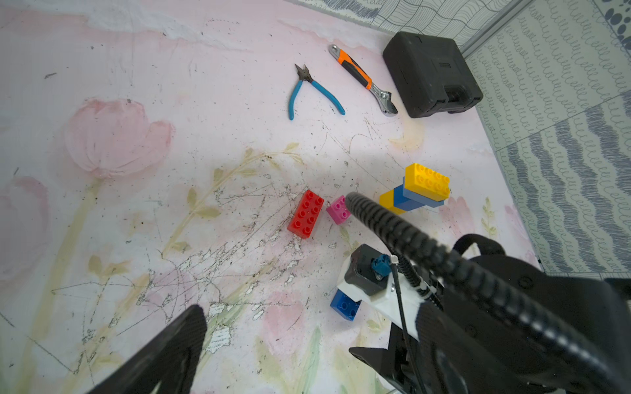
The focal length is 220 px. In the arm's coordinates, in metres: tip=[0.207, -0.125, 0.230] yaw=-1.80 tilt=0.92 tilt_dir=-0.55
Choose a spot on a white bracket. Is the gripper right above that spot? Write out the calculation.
White bracket: at (385, 300)
Going straight down, the gripper lands at: (245, 297)
Error right in the picture ≈ 0.108 m
Error up in the picture ≈ 0.000 m
Picture right, in the arm's axes = (cos(yaw), sin(yaw)) = (cos(-1.80), sin(-1.80)) = (-0.227, -0.974)
Picture up, in the arm's axes = (-sin(yaw), cos(yaw)) = (0.974, -0.227)
Move = error right × picture right + error up × picture up = 0.108 × (-0.227, -0.974) + 0.000 × (0.974, -0.227) = (-0.025, -0.105) m
Target = tip + move = (0.207, -0.125) + (-0.025, -0.105) = (0.182, -0.230) m
Length of the move = √((-0.025)² + (-0.105)²) = 0.108 m
Lined up (within 0.02 m)? 0.108 ≥ 0.02, so no
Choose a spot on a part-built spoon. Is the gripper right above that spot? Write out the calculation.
Part-built spoon: at (418, 191)
Going straight down, the gripper lands at: (245, 297)
Error right in the picture ≈ 0.213 m
Error up in the picture ≈ 0.130 m
Picture right, in the arm's axes = (cos(yaw), sin(yaw)) = (cos(-1.80), sin(-1.80)) = (-0.227, -0.974)
Picture up, in the arm's axes = (-sin(yaw), cos(yaw)) = (0.974, -0.227)
Move = error right × picture right + error up × picture up = 0.213 × (-0.227, -0.974) + 0.130 × (0.974, -0.227) = (0.078, -0.237) m
Target = tip + move = (0.207, -0.125) + (0.078, -0.237) = (0.285, -0.362) m
Length of the move = √(0.078² + (-0.237)²) = 0.250 m
Lined up (within 0.02 m)? 0.250 ≥ 0.02, so no
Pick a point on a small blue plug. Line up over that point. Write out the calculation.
Small blue plug: at (381, 266)
Going straight down, the gripper lands at: (245, 297)
Error right in the picture ≈ 0.103 m
Error up in the picture ≈ 0.029 m
Picture right, in the arm's axes = (cos(yaw), sin(yaw)) = (cos(-1.80), sin(-1.80)) = (-0.227, -0.974)
Picture up, in the arm's axes = (-sin(yaw), cos(yaw)) = (0.974, -0.227)
Move = error right × picture right + error up × picture up = 0.103 × (-0.227, -0.974) + 0.029 × (0.974, -0.227) = (0.005, -0.107) m
Target = tip + move = (0.207, -0.125) + (0.005, -0.107) = (0.212, -0.232) m
Length of the move = √(0.005² + (-0.107)²) = 0.107 m
Already lined up (within 0.02 m)? 0.107 ≥ 0.02, so no
